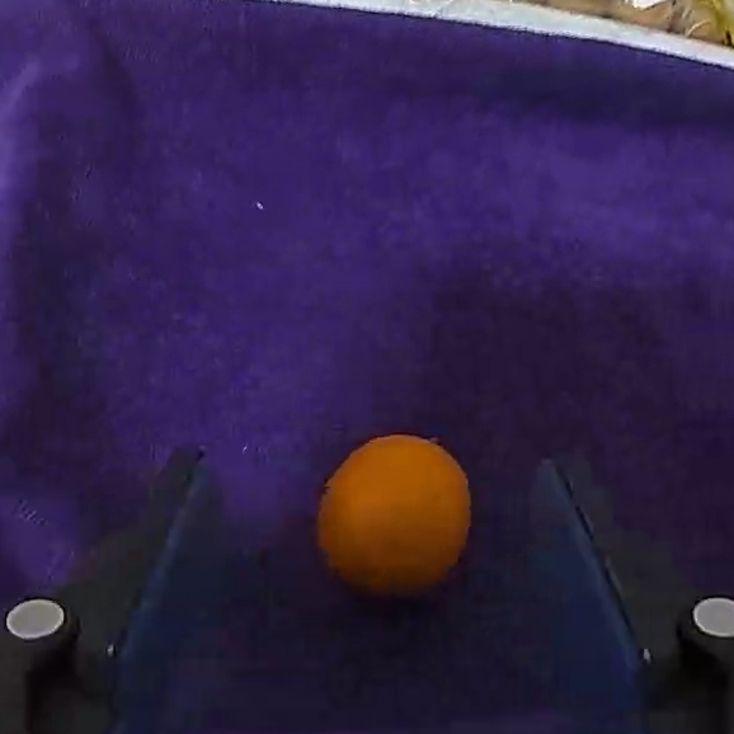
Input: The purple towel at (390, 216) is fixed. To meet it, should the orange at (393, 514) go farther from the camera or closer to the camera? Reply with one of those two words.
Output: farther
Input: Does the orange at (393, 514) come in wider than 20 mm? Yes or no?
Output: yes
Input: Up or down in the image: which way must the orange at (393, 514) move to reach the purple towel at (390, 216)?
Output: up
